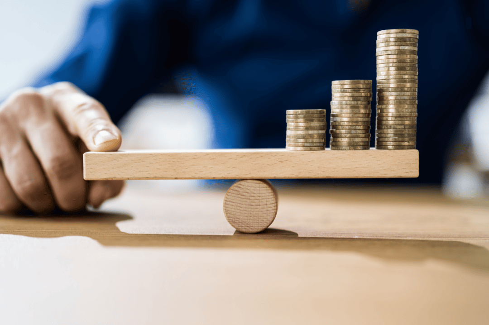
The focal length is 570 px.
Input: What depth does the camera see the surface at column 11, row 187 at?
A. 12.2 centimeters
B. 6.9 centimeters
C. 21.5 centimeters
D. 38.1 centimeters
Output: D
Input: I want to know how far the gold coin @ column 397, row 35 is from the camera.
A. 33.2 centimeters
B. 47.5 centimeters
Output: A
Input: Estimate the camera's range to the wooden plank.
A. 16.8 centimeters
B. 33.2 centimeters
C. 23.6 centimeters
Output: B
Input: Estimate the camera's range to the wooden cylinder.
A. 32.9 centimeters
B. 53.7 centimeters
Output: A
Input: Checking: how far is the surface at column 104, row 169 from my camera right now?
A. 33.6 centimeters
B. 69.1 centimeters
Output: A
